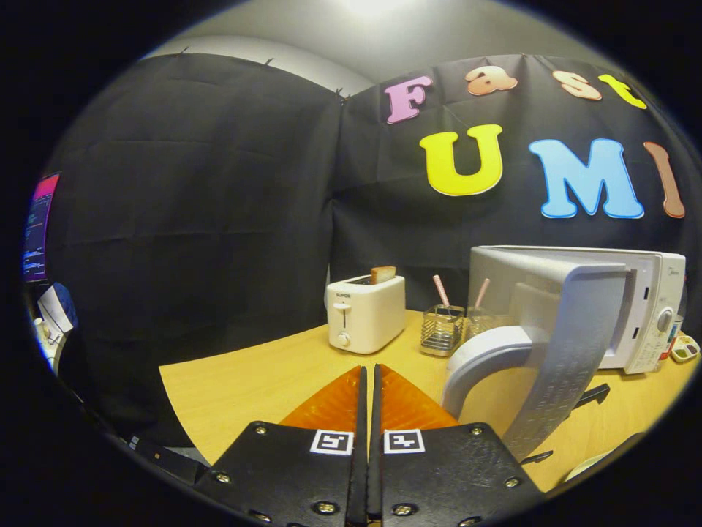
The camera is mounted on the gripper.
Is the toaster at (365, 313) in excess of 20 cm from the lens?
yes

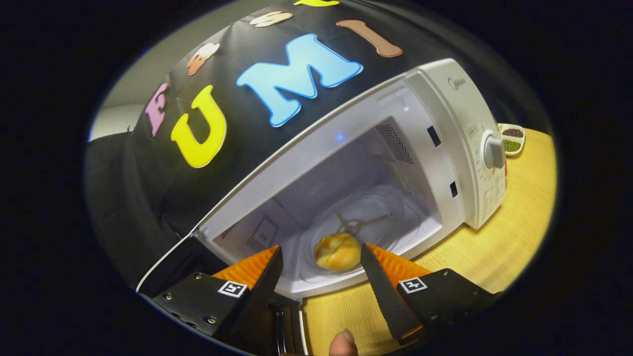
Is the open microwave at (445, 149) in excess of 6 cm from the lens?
yes

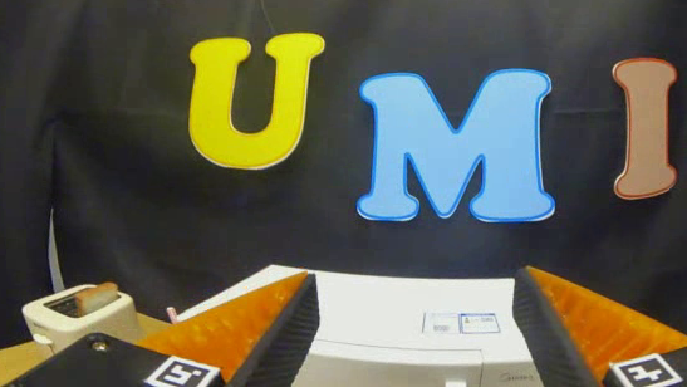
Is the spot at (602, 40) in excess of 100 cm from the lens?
no

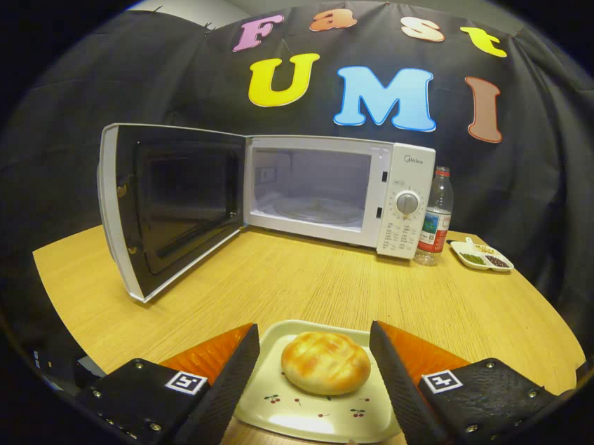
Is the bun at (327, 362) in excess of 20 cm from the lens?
no

